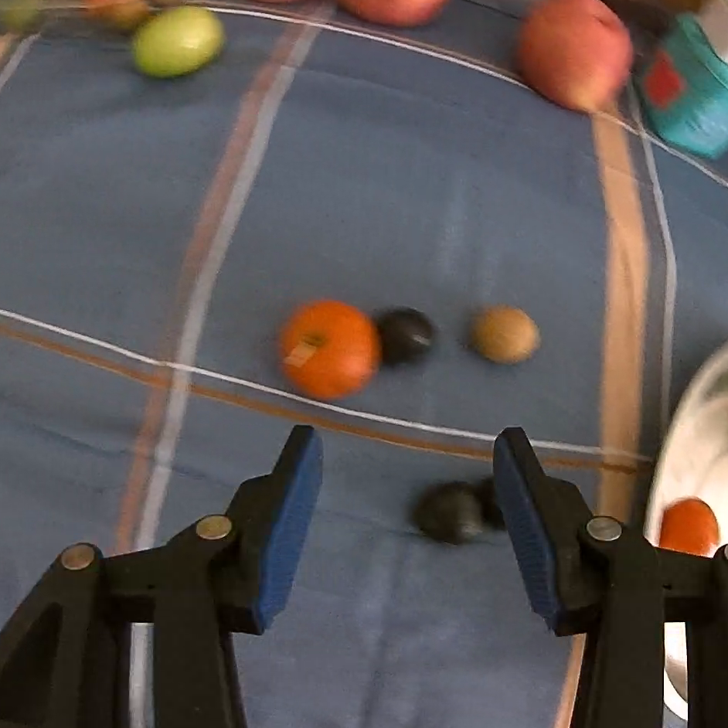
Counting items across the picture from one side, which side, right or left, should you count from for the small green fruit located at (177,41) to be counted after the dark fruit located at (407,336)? right
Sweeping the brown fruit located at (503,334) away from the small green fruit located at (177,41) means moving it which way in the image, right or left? right
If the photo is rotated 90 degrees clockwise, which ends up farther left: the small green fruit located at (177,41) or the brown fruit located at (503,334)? the brown fruit
